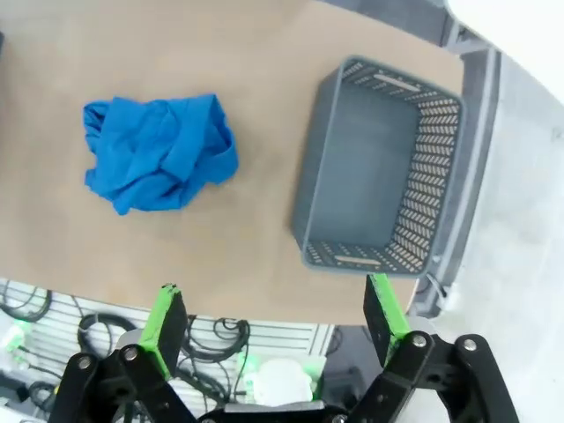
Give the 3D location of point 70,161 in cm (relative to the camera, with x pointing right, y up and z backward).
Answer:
(-35.8, 10.1, -45.5)

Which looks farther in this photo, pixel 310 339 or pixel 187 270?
pixel 310 339

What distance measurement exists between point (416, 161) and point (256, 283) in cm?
36.6

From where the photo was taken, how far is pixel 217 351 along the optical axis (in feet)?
2.48

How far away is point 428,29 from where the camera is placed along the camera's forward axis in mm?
1373

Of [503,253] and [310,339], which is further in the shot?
[503,253]

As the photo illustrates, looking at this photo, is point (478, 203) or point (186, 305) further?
point (478, 203)

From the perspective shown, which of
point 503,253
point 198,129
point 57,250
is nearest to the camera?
point 198,129

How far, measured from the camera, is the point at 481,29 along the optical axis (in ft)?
1.74

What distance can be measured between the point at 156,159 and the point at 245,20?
27.3 cm

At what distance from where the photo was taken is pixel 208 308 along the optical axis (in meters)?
0.57

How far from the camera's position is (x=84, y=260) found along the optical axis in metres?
0.50

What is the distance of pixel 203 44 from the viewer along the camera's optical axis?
45.0 centimetres

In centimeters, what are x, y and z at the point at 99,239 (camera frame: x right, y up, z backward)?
(-32.0, -3.1, -49.8)

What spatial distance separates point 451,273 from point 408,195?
144.3 cm

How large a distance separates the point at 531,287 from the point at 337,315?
118.8cm

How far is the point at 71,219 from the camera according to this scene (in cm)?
48.0

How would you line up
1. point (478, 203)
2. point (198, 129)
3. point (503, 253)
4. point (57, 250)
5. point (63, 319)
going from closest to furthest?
point (198, 129) → point (57, 250) → point (63, 319) → point (503, 253) → point (478, 203)

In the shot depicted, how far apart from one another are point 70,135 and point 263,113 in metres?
0.33

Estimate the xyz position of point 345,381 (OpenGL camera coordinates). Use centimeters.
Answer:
(39.1, -98.9, -178.8)

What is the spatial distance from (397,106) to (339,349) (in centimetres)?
158.2

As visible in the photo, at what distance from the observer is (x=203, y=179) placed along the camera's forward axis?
48.7 cm

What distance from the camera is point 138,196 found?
0.41 meters
